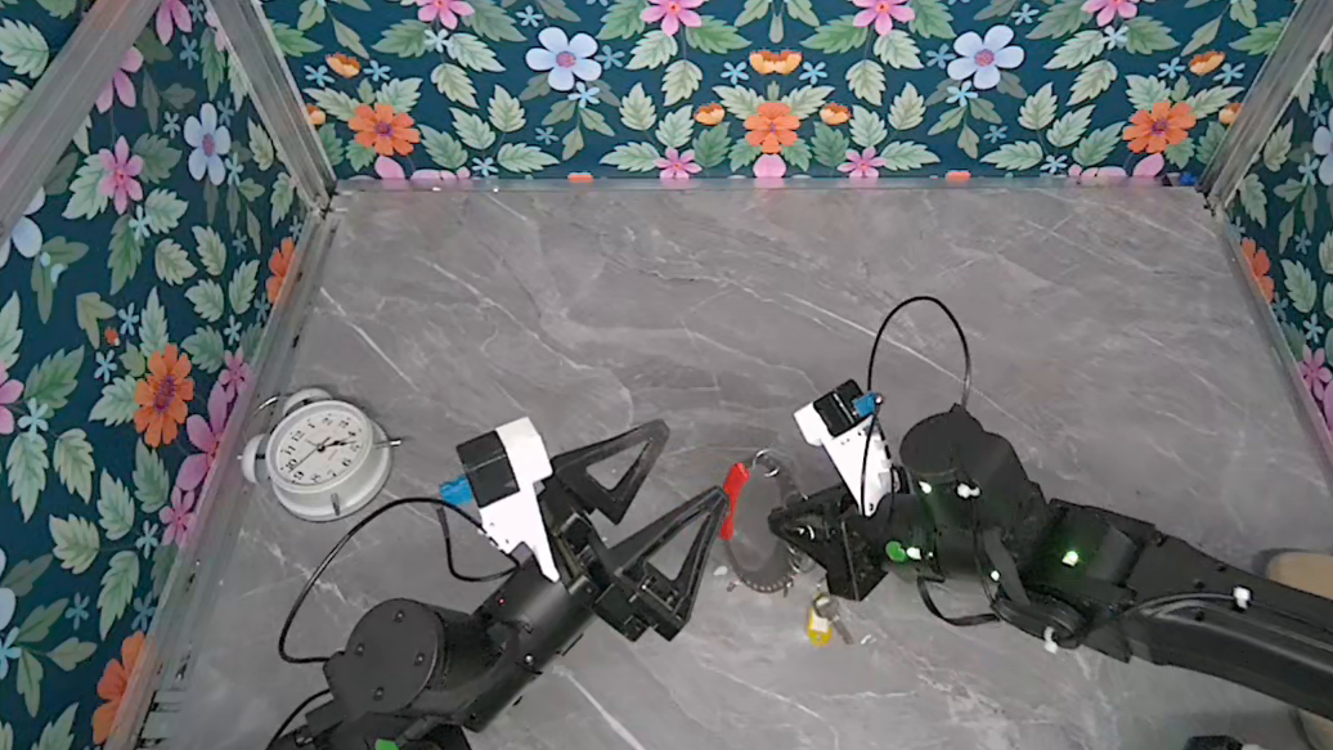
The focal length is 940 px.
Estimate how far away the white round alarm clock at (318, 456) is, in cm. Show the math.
Actual size ~ 12.1 cm
Edge pixels: (298, 515), (338, 397)
Size in pixels = sqrt((338 - 298)**2 + (515 - 397)**2) = 125 px
Distance from the camera = focal length * actual size / size in pixels = 940 * 12.1 / 125 = 91.0 cm
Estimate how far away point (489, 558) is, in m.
0.559
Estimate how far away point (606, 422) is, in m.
1.011
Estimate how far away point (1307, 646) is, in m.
0.491
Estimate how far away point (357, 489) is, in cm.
93.4
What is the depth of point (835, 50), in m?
1.119
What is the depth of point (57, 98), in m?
0.753
